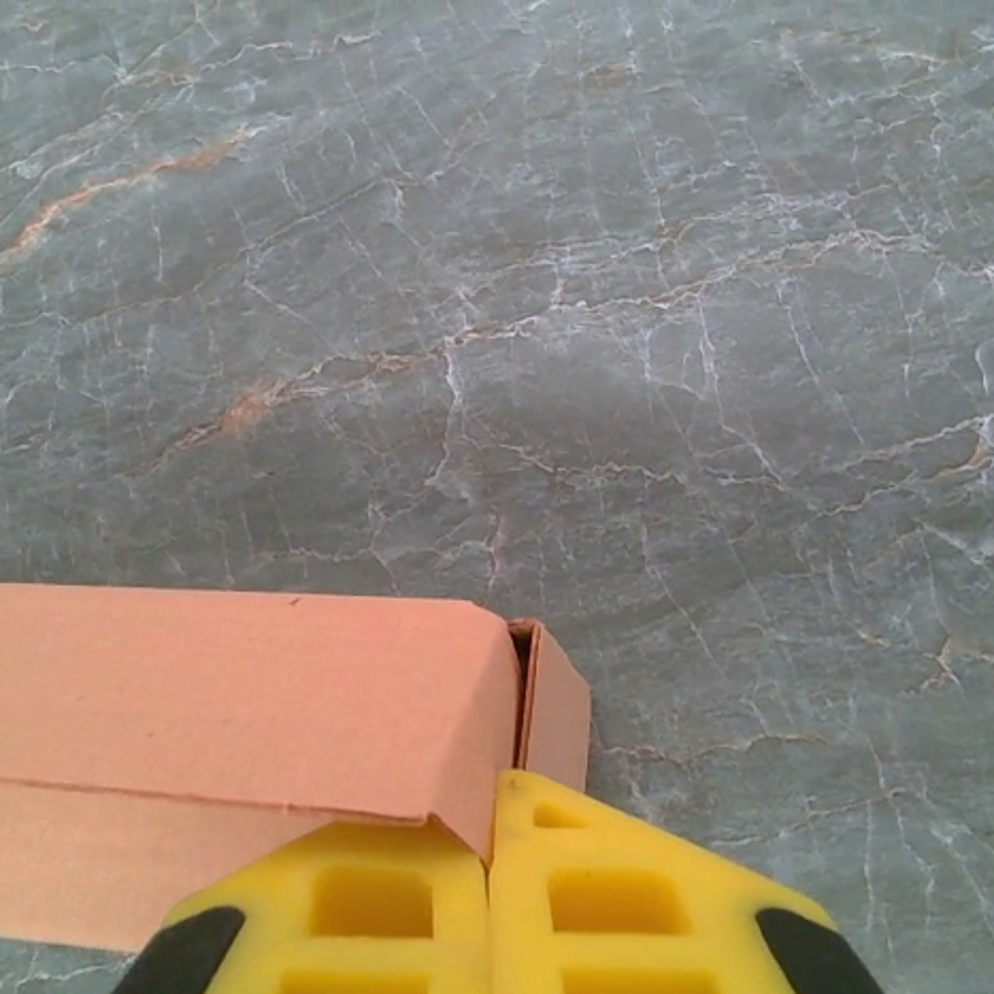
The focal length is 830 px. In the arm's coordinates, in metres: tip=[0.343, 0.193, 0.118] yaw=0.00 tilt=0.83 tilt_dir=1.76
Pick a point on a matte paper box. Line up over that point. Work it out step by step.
Matte paper box: pixel (43, 760)
Going straight down, the gripper lands at: (590, 814)
Error right in the picture ≈ -0.041 m
Error up in the picture ≈ 0.005 m
Picture right, in the arm's axes = (cos(yaw), sin(yaw)) = (cos(0.00), sin(0.00)) = (1.000, 0.000)
Picture up, in the arm's axes = (-sin(yaw), cos(yaw)) = (0.000, 1.000)
Move = error right × picture right + error up × picture up = -0.041 × (1.000, 0.000) + 0.005 × (0.000, 1.000) = (-0.041, 0.005) m
Target = tip + move = (0.343, 0.193) + (-0.041, 0.005) = (0.302, 0.198) m
Length of the move = √((-0.041)² + 0.005²) = 0.041 m
Already lined up (within 0.02 m)? 0.041 ≥ 0.02, so no
